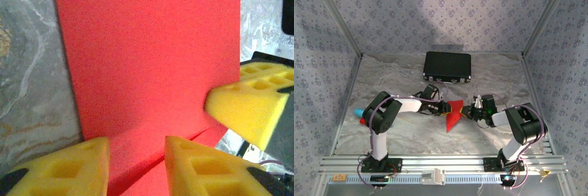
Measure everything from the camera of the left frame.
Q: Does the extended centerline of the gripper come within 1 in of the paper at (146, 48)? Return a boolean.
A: false
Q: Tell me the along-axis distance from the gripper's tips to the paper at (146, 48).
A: about 2.0 cm
